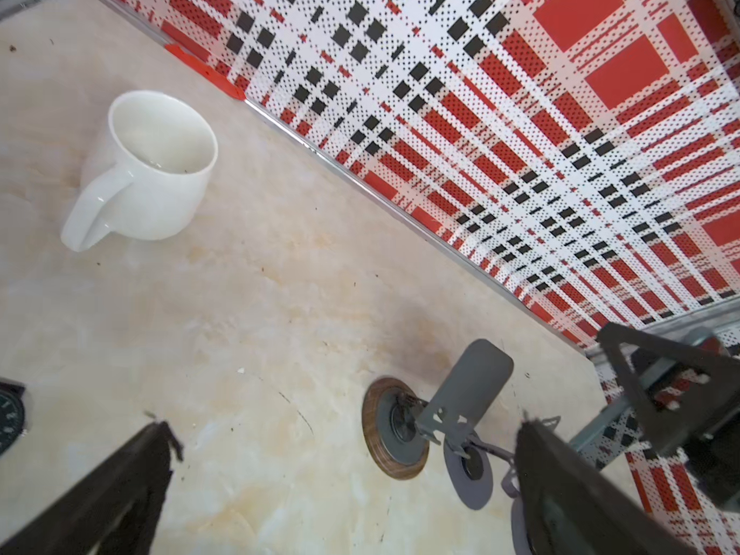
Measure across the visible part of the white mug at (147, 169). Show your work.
Physical span ≈ 11.3 cm
Edges: (124, 235), (172, 98)
Apparent span = sqrt((172 - 124)^2 + (235 - 98)^2) = 145 px
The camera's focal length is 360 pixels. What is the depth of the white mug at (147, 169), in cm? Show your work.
Distance from the camera = focal length * physical span / apparent span = 360 * 11.3 / 145 = 28.1 cm
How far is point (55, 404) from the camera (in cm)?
23.5
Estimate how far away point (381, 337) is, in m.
0.448
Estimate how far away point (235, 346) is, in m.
0.328
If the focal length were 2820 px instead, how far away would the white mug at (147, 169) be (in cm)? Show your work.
Distance from the camera = focal length * physical span / apparent span = 2820 * 11.3 / 145 = 219.8 cm
